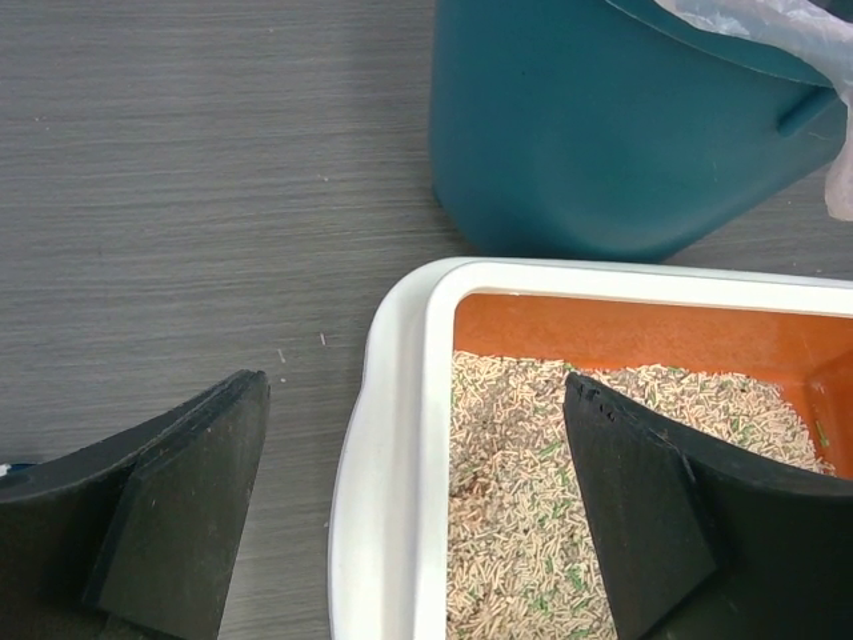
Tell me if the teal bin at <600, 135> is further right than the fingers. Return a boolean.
True

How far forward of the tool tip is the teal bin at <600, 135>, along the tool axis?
11 cm.

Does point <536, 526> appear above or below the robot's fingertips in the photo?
Below.

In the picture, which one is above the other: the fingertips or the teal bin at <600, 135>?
The teal bin at <600, 135>.

